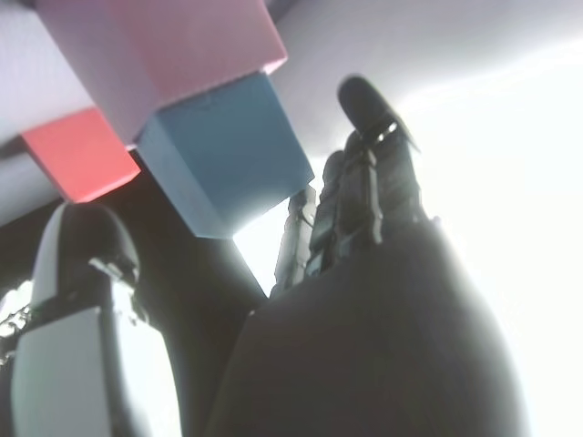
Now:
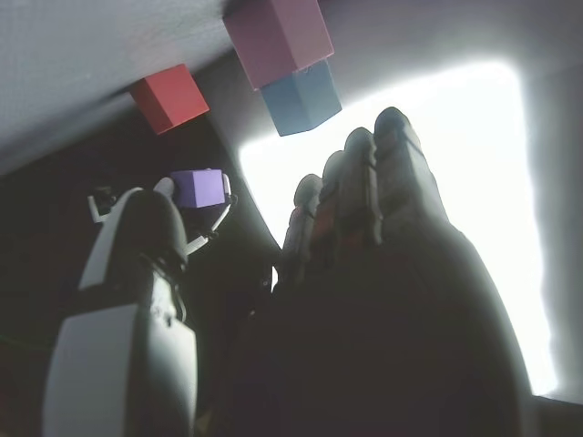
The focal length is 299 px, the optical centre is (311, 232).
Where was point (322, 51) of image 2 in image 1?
[249, 53]
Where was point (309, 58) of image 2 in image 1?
[208, 70]
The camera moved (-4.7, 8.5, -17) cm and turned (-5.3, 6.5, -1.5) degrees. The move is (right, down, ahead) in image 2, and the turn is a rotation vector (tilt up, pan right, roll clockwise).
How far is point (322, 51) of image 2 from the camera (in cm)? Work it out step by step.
In image 1: (249, 53)
Lens distortion: small
With the camera's turn undone = (249, 53) rotated by (5.3, -6.5, 1.5) degrees = (213, 4)
Shift in x = 213 - 322 = -109 px
Pixels from centre = 213 - 311 = -98 px
Depth = (focal length × move right - pixels from centre × move ahead) / shift = (299 × (-4.7) - (-98) × (-17)) / (-109) = (-1405.3 - 1666) / (-109) = -3071.3 / (-109) = 28.2 cm
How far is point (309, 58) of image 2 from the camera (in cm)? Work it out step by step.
In image 1: (208, 70)
Lens distortion: small
With the camera's turn undone = (208, 70) rotated by (5.3, -6.5, 1.5) degrees = (166, 20)
Shift in x = 166 - 309 = -143 px
Pixels from centre = 166 - 311 = -145 px
Depth = (focal length × move right - pixels from centre × move ahead) / shift = (299 × (-4.7) - (-145) × (-17)) / (-143) = (-1405.3 - 2465) / (-143) = -3870.3 / (-143) = 27.1 cm
